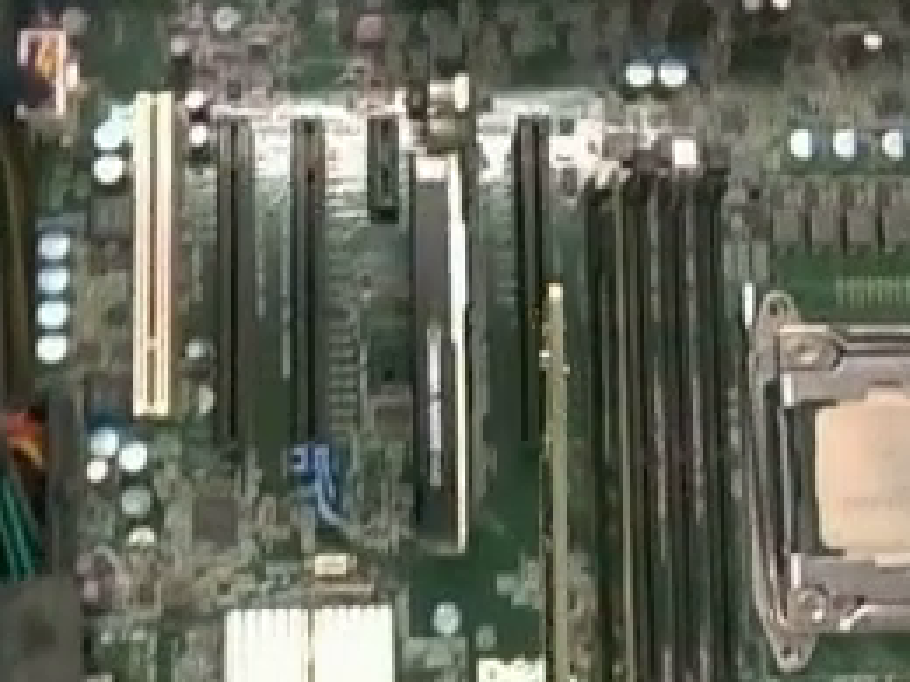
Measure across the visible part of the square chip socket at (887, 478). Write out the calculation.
True size ≈ 8.3 cm
Edge pixels: (880, 328), (895, 632)
Apparent size = √((895 - 880)² + (632 - 328)²) = 304 px
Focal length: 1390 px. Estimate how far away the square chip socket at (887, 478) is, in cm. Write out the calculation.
Distance = focal length × true size / apparent size = 1390 × 8.3 / 304 = 38.0 cm
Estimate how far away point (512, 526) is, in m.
0.376
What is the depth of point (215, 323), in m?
0.374
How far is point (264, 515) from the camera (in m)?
0.372
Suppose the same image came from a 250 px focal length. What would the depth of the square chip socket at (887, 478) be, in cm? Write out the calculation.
Distance = focal length × true size / apparent size = 250 × 8.3 / 304 = 6.8 cm
